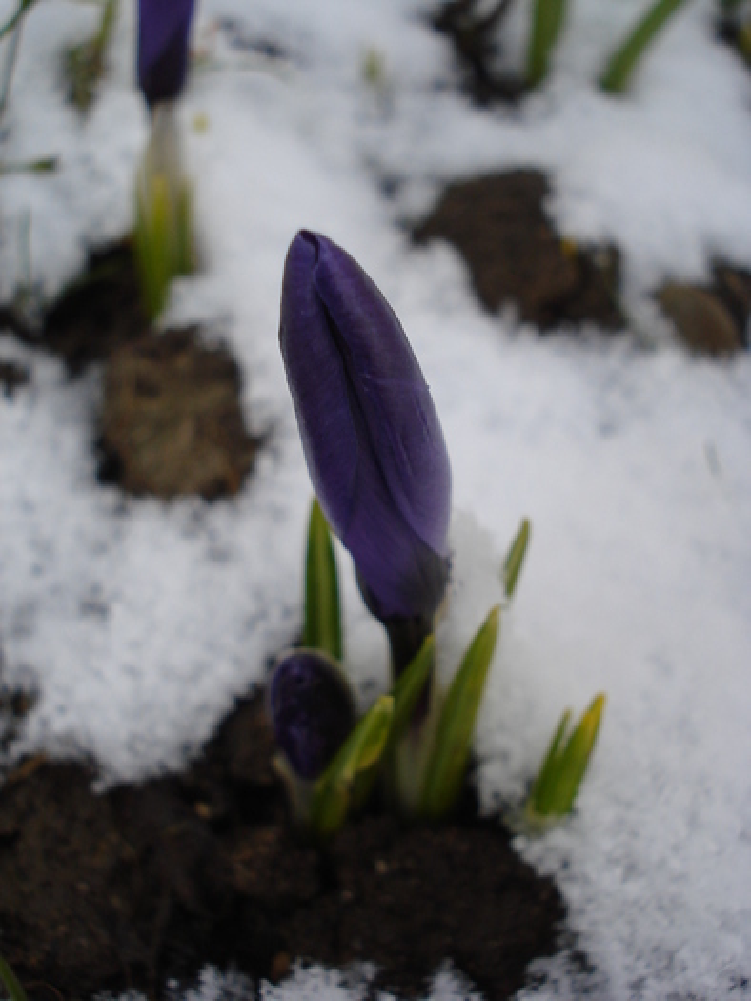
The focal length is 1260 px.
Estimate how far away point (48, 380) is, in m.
0.179
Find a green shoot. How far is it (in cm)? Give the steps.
Position in the image: (162, 214)
Edges: (155, 317), (164, 103)
Span in pixels = √((164 − 155)² + (317 − 103)²) = 214 px
True span ≈ 3.0 cm
Distance = focal length × true span ÷ span in pixels = 1260 × 3.0 ÷ 214 = 17.7 cm
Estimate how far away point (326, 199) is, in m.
0.197
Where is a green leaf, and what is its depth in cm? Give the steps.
Position in the image: (458, 723)
Edges: (429, 818), (496, 605)
Span in pixels = √((496 − 429)² + (818 − 605)²) = 223 px
True span ≈ 2.3 cm
Distance = focal length × true span ÷ span in pixels = 1260 × 2.3 ÷ 223 = 13.0 cm
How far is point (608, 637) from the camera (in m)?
0.157
